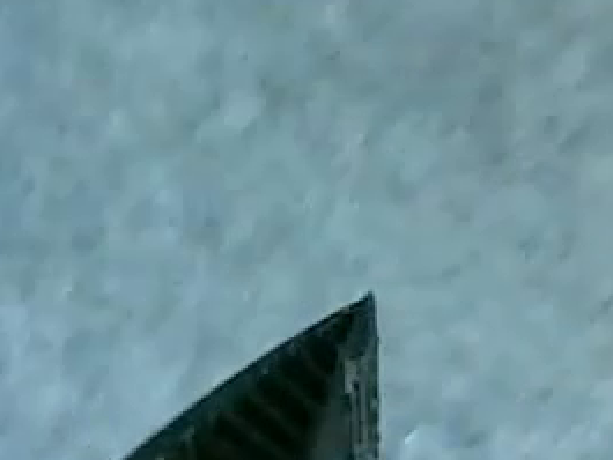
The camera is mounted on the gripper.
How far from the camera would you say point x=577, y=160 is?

24.7 cm

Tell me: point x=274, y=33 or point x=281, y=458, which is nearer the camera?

point x=281, y=458

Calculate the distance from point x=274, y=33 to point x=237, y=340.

7.5 cm

